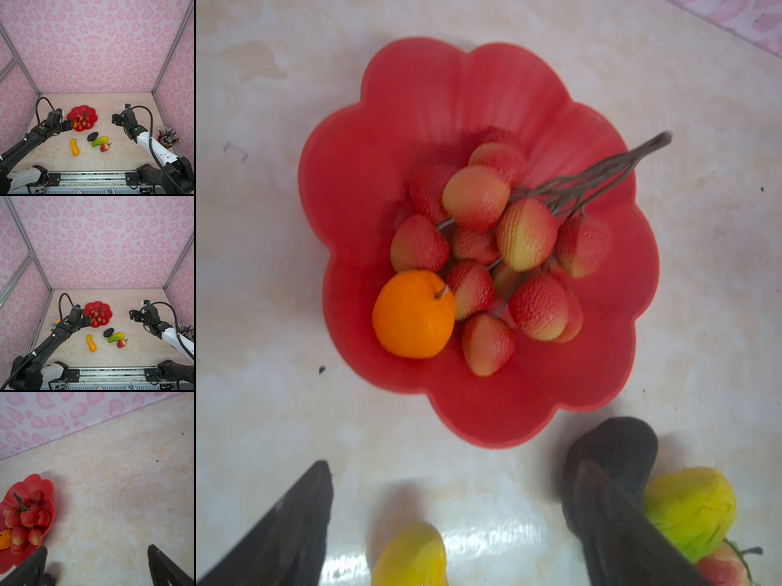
Depth to the orange near (413, 316), please. Answer: It's 0.178 meters away.
What's the depth to the red scalloped fruit bowl near (451, 101)? Answer: 0.236 meters or so.
Check: point (254, 508) nearer than 0.086 meters to camera? Answer: No.
How far is point (680, 277) from me, looking through this camera? Answer: 0.359 meters, roughly.
Tell me the distance from the viewpoint to point (517, 209). Answer: Roughly 0.194 meters.
Point (240, 84) vs point (617, 399), which is nearer the lens? Answer: Should be point (240, 84).
Guess how far point (245, 172) is from the lens. Answer: Somewhere near 0.196 meters.
What depth does the camera see point (245, 97) at? Answer: It's roughly 0.202 meters from the lens.
